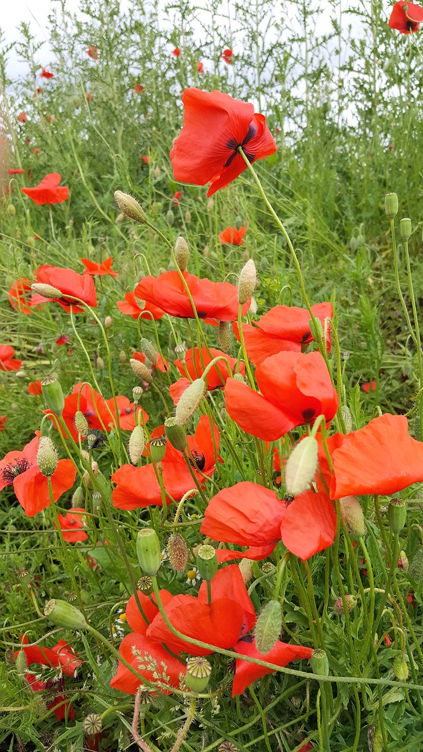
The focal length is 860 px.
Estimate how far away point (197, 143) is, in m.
0.44
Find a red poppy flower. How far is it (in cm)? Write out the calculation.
Location: (201, 295)
Endpoints: (136, 286), (249, 306)
Apparent span = sqrt((249 - 136)^2 + (306 - 286)^2) = 115 px
True span ≈ 6.6 cm
Depth = focal length * true span / apparent span = 860 * 6.6 / 115 = 49.4 cm
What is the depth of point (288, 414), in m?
0.36
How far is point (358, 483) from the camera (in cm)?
32.4
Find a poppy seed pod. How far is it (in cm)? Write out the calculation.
Location: (301, 466)
Endpoints: (292, 494), (311, 436)
Apparent span = sqrt((311 - 292)^2 + (494 - 436)^2) = 61 px
True span ≈ 2.2 cm
Depth = focal length * true span / apparent span = 860 * 2.2 / 61 = 31.0 cm
